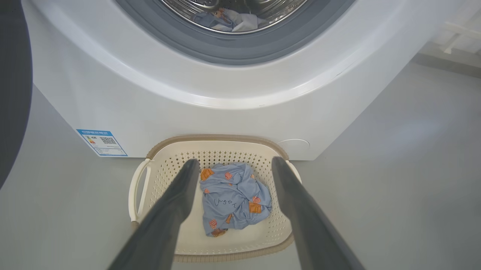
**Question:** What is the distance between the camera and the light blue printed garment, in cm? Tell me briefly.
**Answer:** Somewhere near 41.6 cm.

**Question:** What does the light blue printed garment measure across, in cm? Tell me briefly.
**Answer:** Close to 15.0 cm.

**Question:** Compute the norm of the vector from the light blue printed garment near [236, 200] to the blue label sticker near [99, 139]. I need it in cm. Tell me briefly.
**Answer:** ~32.1 cm

